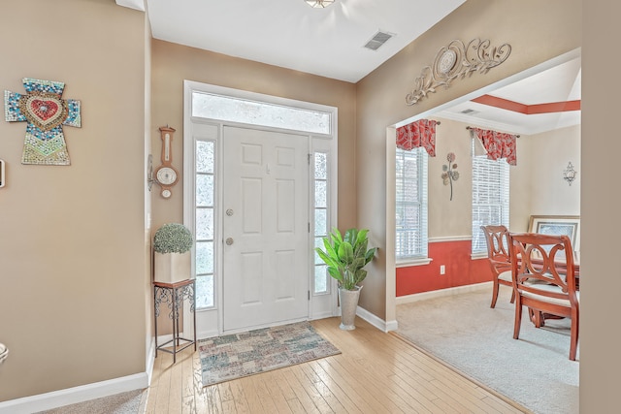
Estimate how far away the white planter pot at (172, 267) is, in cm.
242.4
